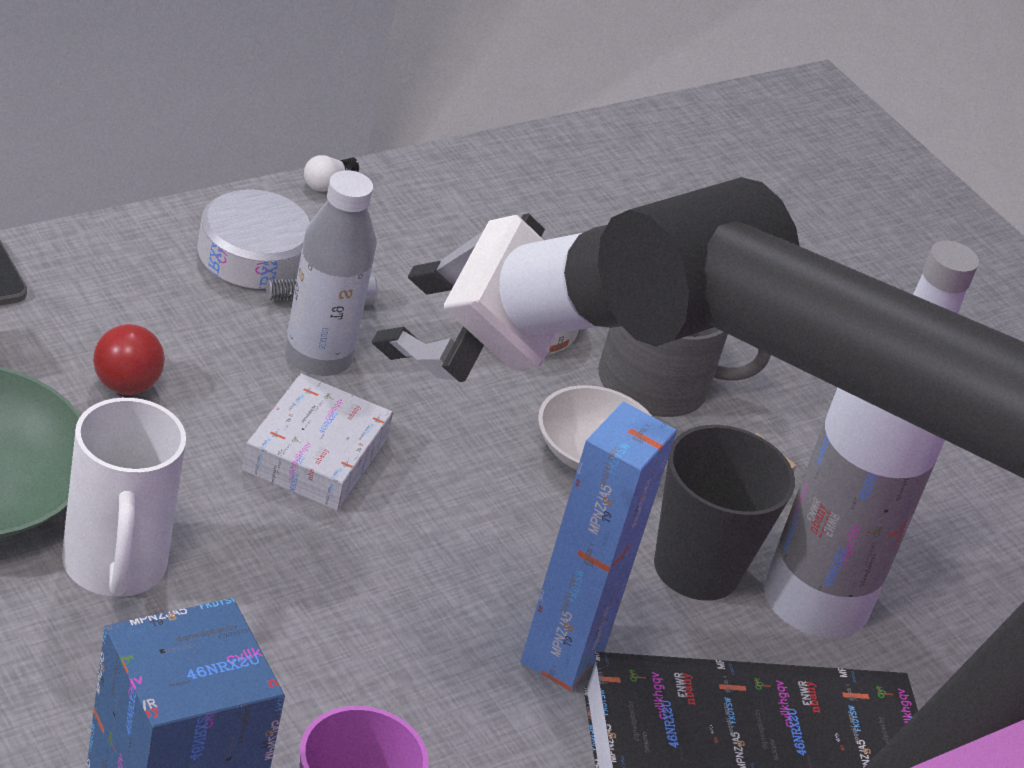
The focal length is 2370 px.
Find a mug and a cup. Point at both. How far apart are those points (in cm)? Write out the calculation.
Mug: at (122, 501), depth ≈ 143.3 cm
Cup: at (705, 531), depth ≈ 155.3 cm
Difference across the image ≈ 36.4 cm
Depth difference = 155.3 - 143.3 = 12.0 cm
Distance = √(difference across the image² + depth difference²) = √(36.4² + 12.0²) = 38.3 cm
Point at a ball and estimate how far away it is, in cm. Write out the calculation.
Location: (128, 359)
Edges: (104, 334), (153, 384)
Size in the image = √((153 - 104)² + (384 - 334)²) = 70 px
Physical size ≈ 4.8 cm
Depth = focal length · physical size / size in the image = 2370 · 4.8 / 70 = 162.5 cm
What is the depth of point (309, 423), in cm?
162.1
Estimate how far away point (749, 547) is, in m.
1.569
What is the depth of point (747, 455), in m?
1.605
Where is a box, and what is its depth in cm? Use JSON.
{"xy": [597, 543], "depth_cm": 144.0}
